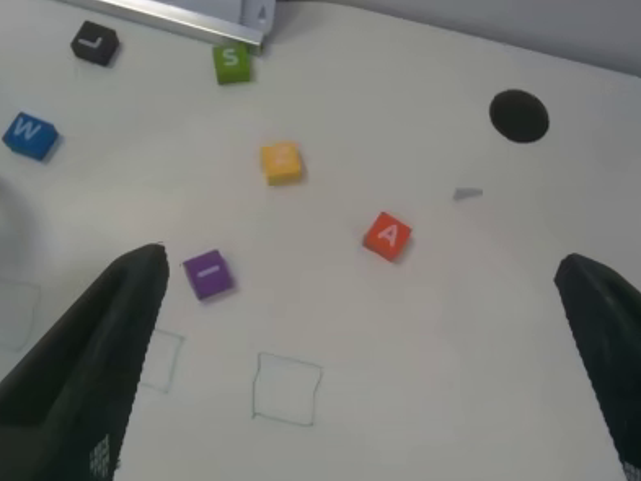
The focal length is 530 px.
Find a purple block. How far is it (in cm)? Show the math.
Location: (211, 278)
Opposite edges: (201, 256), (216, 294)
Size in the image = sqrt((216 - 201)^2 + (294 - 256)^2) = 41 px
Real size ≈ 3.2 cm
Depth = focal length * real size / size in the image = 530 * 3.2 / 41 = 41.4 cm
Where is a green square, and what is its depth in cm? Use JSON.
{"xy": [232, 61], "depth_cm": 46.7}
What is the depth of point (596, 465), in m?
0.415
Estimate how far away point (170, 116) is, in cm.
46.5
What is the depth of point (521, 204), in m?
0.477
